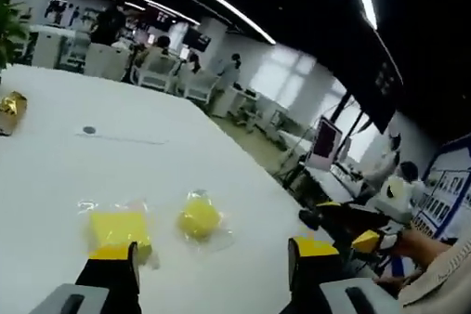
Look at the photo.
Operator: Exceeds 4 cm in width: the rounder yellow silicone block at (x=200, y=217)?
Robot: yes
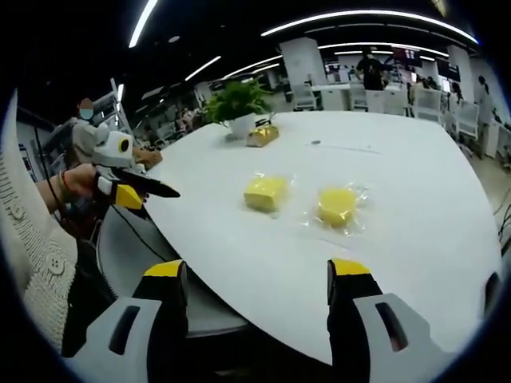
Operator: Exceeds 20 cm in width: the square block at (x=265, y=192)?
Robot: no
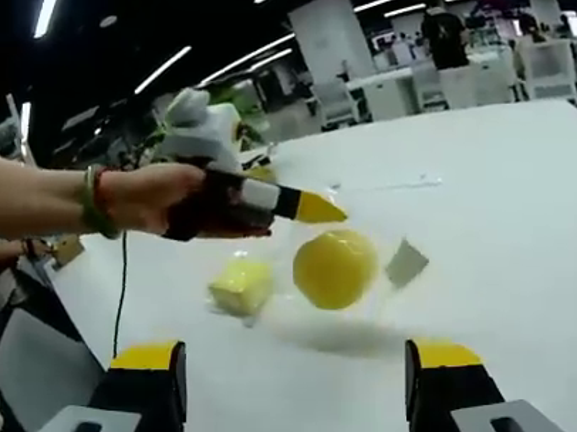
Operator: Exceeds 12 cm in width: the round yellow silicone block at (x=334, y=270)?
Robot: no
